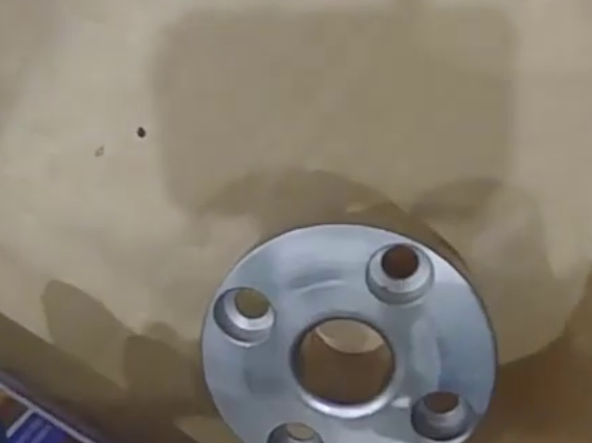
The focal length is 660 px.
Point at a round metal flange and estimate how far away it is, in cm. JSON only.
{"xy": [346, 344], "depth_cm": 13.3}
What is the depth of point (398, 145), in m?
0.128
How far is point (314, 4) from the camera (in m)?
0.120
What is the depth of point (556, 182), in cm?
12.6
